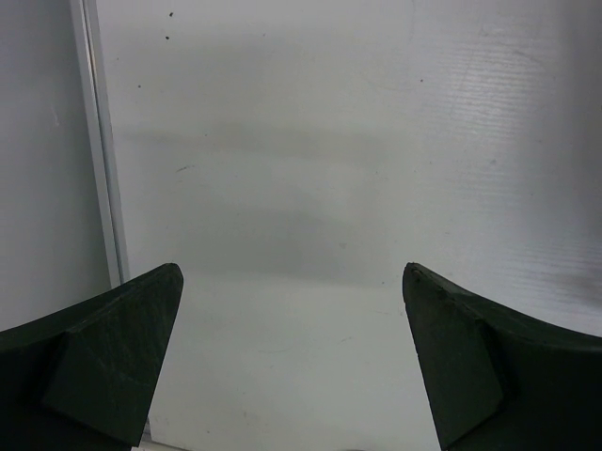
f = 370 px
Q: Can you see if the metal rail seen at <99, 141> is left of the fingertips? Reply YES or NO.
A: YES
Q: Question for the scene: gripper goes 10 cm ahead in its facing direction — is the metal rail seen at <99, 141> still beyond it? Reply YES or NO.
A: YES
